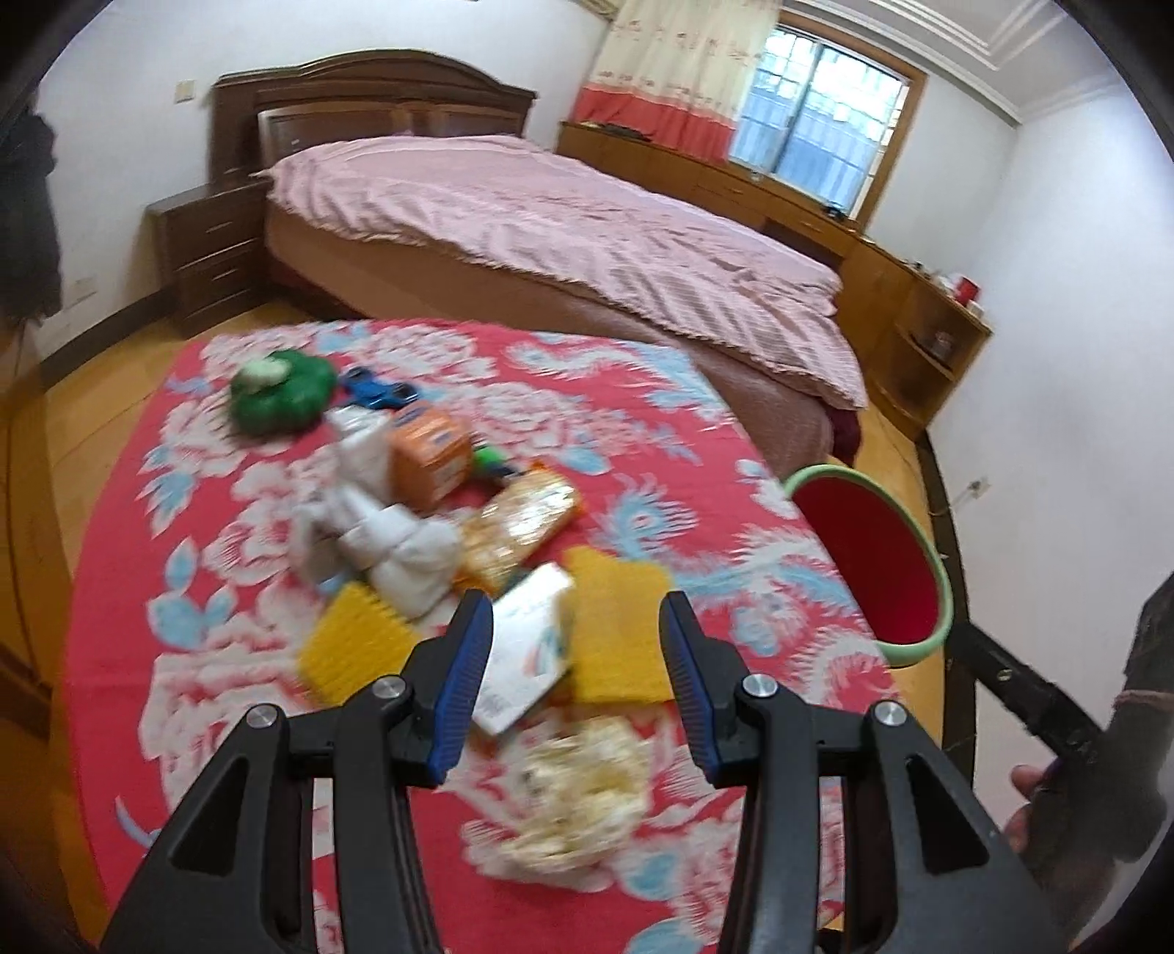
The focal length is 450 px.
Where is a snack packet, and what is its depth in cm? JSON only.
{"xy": [525, 525], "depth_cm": 25.7}
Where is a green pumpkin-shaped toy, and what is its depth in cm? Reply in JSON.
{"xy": [279, 393], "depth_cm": 26.7}
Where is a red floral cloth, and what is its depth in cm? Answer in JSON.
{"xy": [221, 514], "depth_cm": 21.9}
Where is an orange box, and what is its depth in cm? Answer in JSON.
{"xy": [430, 459], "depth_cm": 24.0}
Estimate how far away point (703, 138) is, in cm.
243.8
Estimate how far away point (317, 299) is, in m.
1.228
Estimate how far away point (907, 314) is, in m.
2.000
